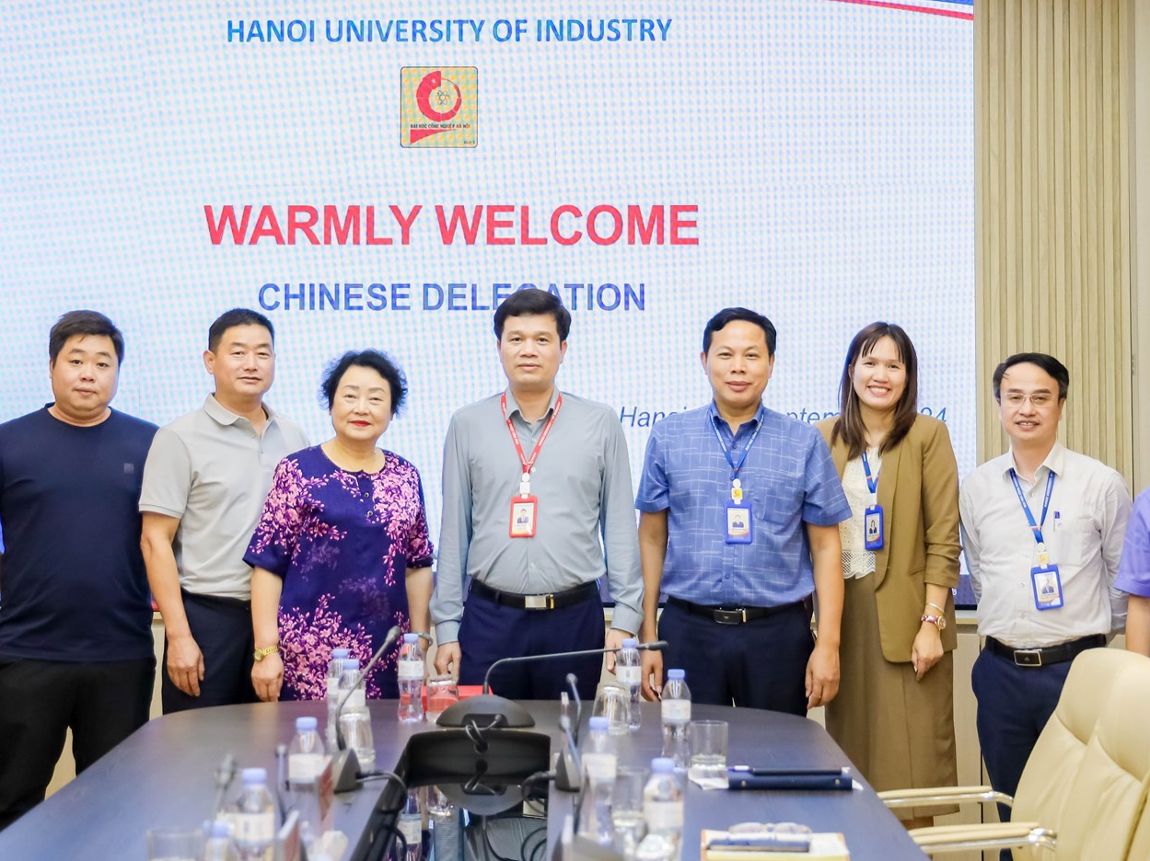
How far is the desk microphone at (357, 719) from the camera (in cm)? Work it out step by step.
Edge pixels: (393, 627), (356, 787)
Physical size across the line of sight ≈ 33.3 cm
Size in pixels = √((393 − 356)² + (787 − 627)²) = 164 px
Focal length ≈ 1640 px
Depth = focal length × physical size / size in pixels = 1640 × 33.3 / 164 = 333.0 cm
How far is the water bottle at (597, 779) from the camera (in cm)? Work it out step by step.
Edge pixels: (600, 715), (597, 842)
Physical size across the line of sight ≈ 22.4 cm
Size in pixels = √((600 − 597)² + (842 − 715)²) = 127 px
Depth = focal length × physical size / size in pixels = 1640 × 22.4 / 127 = 289.3 cm
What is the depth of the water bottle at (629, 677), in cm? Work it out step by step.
Edge pixels: (629, 636), (629, 728)
Physical size across the line of sight ≈ 22.7 cm
Size in pixels = 728 − 636 = 92 px
Depth = focal length × physical size / size in pixels = 1640 × 22.7 / 92 = 404.7 cm
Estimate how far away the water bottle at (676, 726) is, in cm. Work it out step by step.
Edge pixels: (678, 668), (678, 767)
Physical size across the line of sight ≈ 22.4 cm
Size in pixels = 767 − 668 = 99 px
Depth = focal length × physical size / size in pixels = 1640 × 22.4 / 99 = 371.1 cm
